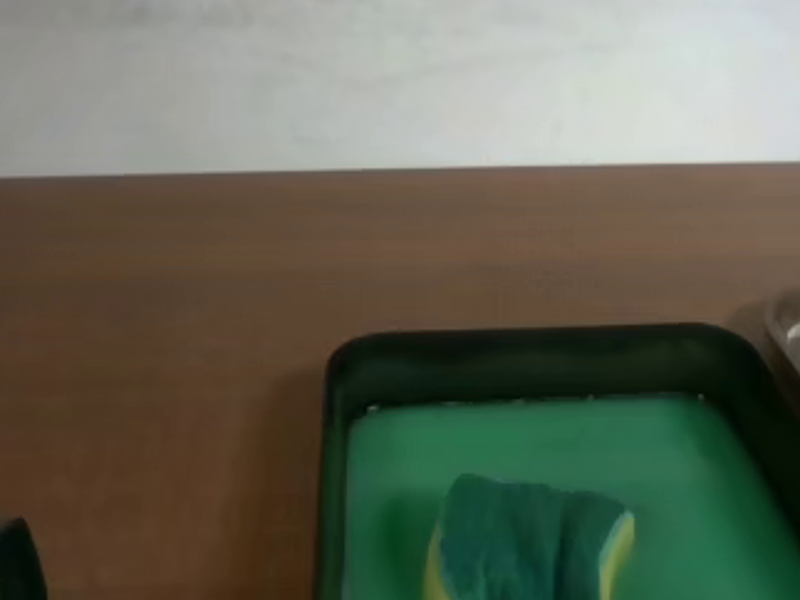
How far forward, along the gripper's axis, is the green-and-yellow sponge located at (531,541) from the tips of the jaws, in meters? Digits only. 0.133
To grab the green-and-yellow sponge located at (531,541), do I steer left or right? right
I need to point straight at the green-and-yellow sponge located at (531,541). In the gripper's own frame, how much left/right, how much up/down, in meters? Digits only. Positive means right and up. [0.030, -0.128]
